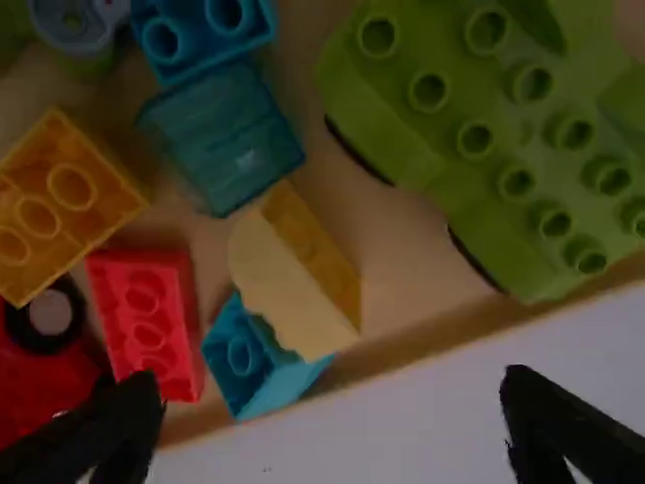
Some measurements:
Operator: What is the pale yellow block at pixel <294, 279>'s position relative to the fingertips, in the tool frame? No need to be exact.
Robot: left: 1 centimeter, up: 2 centimeters, forward: 2 centimeters
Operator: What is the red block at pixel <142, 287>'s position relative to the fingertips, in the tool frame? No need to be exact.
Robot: left: 6 centimeters, up: 0 centimeters, forward: 4 centimeters
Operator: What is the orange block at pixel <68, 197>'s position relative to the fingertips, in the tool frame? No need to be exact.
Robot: left: 7 centimeters, up: 4 centimeters, forward: 3 centimeters
